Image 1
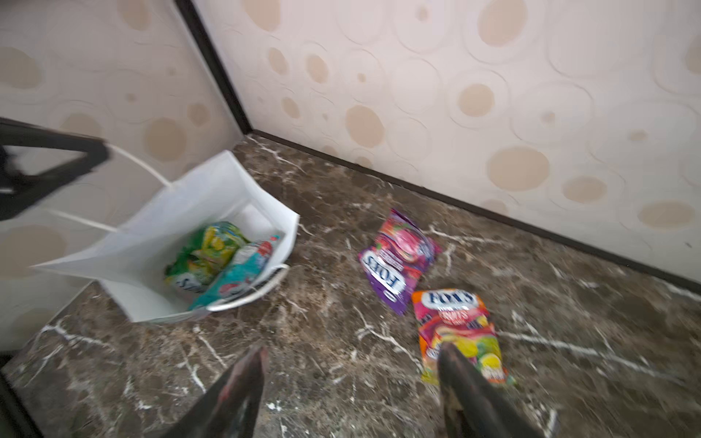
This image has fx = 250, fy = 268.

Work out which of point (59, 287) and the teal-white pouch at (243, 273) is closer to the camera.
The teal-white pouch at (243, 273)

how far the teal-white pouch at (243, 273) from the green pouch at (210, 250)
8.5 cm

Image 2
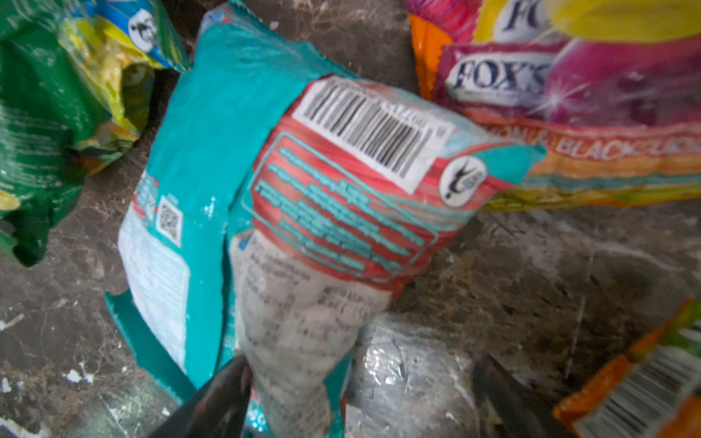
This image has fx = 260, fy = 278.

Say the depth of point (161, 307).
9.8 cm

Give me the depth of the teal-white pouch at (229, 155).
7.4 cm

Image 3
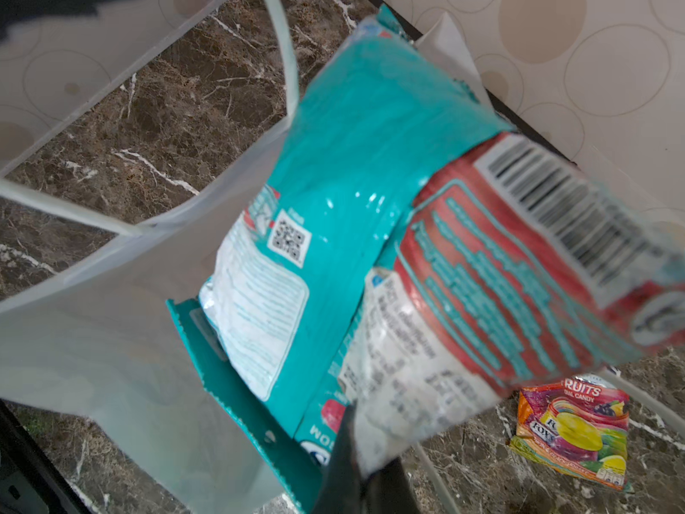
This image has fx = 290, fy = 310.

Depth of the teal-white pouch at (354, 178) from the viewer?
6.9 cm

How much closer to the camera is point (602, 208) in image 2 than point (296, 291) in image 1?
39.6 cm

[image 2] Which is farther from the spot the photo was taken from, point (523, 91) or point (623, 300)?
Point (623, 300)

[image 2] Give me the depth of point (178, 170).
8.3 cm

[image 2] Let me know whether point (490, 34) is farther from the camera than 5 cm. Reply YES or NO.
YES

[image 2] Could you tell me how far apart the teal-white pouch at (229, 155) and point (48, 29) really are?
7.4 cm

